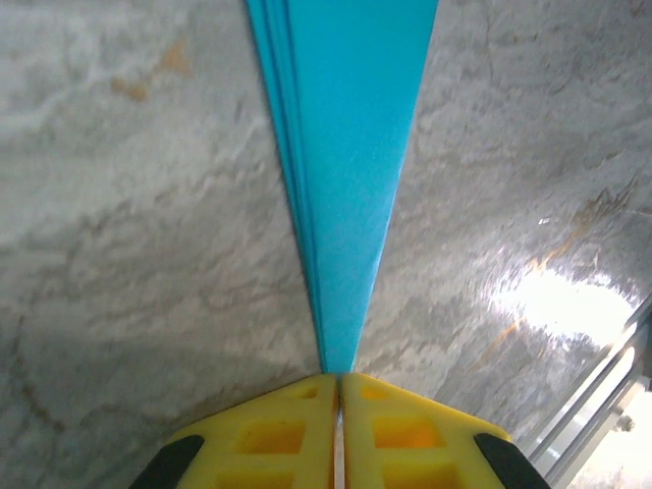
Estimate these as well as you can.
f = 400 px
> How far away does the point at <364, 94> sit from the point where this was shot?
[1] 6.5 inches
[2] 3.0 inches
2
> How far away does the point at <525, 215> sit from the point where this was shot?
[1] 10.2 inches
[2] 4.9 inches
2
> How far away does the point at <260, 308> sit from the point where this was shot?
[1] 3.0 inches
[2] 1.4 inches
1
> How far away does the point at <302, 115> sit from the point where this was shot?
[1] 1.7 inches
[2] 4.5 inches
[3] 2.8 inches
3
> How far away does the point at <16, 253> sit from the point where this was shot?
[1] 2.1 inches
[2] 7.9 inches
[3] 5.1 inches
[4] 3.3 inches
1
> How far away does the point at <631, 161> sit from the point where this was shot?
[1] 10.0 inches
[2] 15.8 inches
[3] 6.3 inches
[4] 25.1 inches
3
